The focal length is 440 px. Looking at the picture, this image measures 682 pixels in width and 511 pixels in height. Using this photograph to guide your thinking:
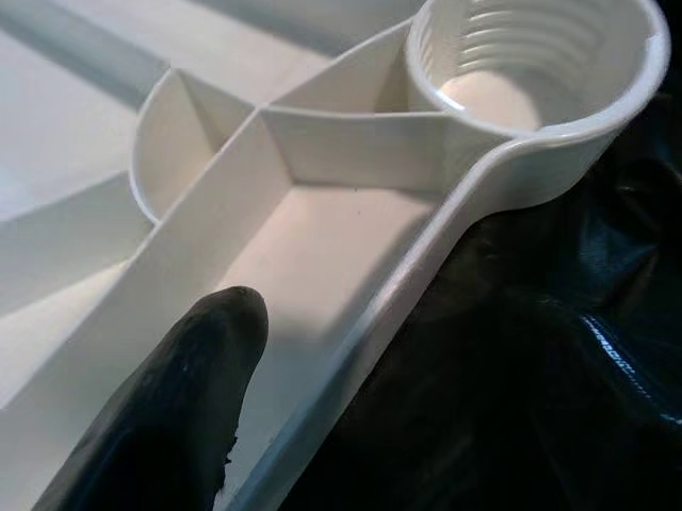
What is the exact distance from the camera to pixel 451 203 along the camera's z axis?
89 millimetres

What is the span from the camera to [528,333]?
0.084 metres

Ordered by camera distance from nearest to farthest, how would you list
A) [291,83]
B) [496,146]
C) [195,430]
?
1. [195,430]
2. [496,146]
3. [291,83]

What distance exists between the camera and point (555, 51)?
0.424 ft

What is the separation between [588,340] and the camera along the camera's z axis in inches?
2.77

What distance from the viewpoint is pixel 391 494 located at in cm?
9.7

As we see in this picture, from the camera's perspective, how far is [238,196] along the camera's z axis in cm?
12.8

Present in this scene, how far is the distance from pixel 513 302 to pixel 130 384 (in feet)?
0.239

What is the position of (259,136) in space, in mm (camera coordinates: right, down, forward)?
(-26, -34, 125)

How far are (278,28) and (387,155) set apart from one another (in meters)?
0.082

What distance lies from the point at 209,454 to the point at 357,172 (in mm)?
90

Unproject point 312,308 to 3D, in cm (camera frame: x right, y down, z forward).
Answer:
(-1.0, 1.5, 12.3)

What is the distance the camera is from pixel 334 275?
127 mm

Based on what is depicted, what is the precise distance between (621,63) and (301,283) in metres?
0.102

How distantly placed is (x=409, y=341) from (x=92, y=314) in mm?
79

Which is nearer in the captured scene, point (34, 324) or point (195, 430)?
point (195, 430)

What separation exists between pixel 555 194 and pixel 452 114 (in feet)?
0.145

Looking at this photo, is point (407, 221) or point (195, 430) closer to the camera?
point (195, 430)

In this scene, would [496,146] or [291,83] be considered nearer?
[496,146]

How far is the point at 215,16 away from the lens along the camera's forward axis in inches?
6.76

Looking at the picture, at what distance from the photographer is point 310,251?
133 millimetres

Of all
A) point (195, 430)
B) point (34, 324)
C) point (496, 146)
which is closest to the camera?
point (195, 430)

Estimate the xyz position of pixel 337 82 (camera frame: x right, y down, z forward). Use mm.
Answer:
(-3, -48, 121)
